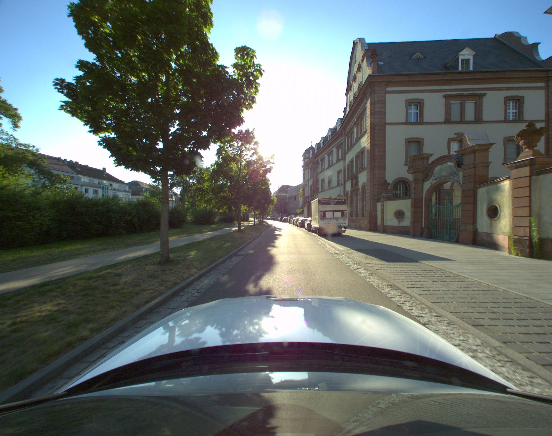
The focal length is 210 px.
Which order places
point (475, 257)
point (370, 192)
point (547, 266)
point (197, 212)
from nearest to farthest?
point (547, 266) < point (475, 257) < point (370, 192) < point (197, 212)

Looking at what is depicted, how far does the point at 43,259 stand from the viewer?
6605 millimetres

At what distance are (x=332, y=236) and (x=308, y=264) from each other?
9.86 metres

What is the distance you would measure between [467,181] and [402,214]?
22.0 ft

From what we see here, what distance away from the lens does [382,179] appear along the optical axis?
2056cm

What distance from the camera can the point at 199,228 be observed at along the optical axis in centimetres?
2170

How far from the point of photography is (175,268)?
5.76 m

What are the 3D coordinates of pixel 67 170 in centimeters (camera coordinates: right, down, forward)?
(-5467, -1169, 5312)

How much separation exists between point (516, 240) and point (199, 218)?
26196mm

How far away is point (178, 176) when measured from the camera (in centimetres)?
572

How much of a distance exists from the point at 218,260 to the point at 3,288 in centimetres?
469

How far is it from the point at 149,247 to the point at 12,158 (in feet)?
84.5

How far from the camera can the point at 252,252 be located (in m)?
9.60

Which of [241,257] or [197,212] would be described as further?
[197,212]

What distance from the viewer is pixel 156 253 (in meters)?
8.15

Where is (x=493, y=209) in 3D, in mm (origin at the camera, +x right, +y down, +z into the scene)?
(9955, -320, 9623)

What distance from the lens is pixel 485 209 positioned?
32.3ft

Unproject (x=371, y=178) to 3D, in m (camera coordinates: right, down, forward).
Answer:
(9.26, -3.80, 20.89)

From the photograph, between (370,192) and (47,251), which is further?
(370,192)

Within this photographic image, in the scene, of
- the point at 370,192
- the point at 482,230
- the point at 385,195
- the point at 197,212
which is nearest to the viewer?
the point at 482,230

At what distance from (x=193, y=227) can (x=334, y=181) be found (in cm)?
2486

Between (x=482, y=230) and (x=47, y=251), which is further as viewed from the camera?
(x=482, y=230)

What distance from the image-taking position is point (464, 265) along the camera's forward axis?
615cm
